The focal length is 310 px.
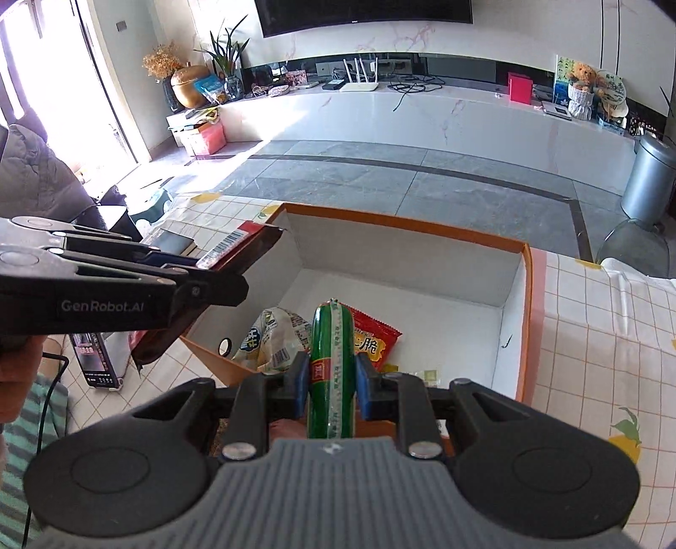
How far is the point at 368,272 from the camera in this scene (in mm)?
410

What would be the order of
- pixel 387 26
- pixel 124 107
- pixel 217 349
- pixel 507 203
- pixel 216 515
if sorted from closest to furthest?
pixel 216 515 → pixel 217 349 → pixel 507 203 → pixel 387 26 → pixel 124 107

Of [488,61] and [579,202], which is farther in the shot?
[488,61]

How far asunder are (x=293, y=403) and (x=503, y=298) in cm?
33.1

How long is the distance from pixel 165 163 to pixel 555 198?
8.331 feet

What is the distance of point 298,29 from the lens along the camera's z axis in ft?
4.420

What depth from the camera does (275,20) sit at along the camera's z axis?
4.349 ft

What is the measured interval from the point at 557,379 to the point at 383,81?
171.3 cm

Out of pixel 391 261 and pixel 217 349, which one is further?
pixel 391 261

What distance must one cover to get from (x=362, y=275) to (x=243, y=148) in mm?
1807

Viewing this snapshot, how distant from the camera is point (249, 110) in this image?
1.734 metres

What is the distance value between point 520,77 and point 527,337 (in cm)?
158.1

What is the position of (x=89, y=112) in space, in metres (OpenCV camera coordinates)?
(-1.967, -1.387, 1.680)

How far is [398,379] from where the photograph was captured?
0.094m

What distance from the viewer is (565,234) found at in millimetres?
965

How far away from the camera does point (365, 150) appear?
61.20 inches

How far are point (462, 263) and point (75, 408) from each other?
23.55 inches

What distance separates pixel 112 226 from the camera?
648 millimetres

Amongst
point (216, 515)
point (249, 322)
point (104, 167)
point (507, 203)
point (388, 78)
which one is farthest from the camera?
point (104, 167)

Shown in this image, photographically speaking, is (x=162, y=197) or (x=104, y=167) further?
(x=104, y=167)

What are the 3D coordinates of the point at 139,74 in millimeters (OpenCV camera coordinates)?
(-1565, -1685, 1755)

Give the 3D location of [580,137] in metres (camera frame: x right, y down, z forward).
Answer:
(1.146, -0.684, 1.017)

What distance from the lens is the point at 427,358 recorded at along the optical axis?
341mm
